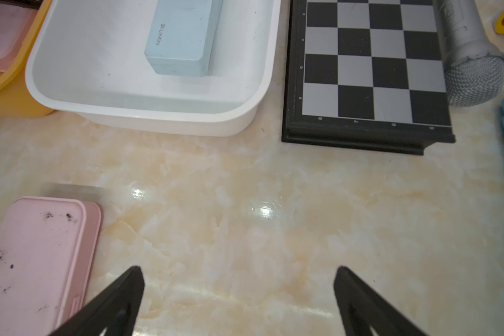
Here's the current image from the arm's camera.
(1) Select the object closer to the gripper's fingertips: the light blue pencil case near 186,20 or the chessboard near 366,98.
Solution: the chessboard
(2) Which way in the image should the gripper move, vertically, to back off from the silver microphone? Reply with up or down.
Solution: down
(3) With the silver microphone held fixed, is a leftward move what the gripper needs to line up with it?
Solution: no
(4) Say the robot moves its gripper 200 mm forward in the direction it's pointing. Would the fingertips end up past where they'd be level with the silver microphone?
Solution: yes
